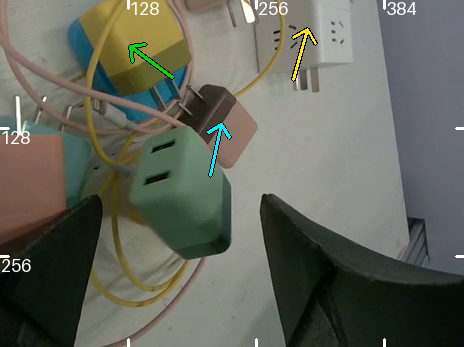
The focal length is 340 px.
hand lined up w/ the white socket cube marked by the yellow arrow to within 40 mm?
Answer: no
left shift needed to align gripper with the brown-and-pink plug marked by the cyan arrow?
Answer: no
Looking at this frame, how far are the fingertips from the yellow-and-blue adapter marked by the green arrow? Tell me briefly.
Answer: Estimated at 73 mm.
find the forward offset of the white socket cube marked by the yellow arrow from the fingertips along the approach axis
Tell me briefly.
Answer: Looks like 147 mm.
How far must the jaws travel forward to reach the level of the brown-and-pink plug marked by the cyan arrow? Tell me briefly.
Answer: 71 mm along the approach axis.
